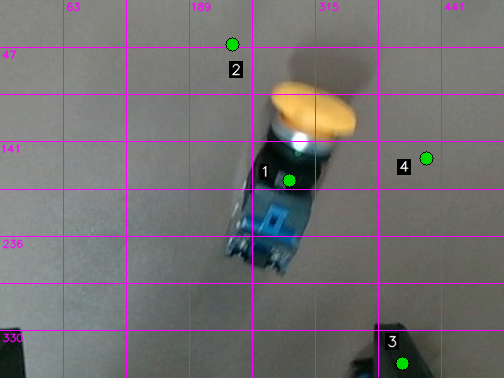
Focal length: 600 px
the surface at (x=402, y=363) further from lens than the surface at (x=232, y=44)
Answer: no
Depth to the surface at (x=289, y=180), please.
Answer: 0.258 m
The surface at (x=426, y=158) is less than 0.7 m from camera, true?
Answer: yes
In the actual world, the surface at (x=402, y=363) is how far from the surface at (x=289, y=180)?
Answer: 0.133 m
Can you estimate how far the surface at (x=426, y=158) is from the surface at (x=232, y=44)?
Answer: 0.108 m
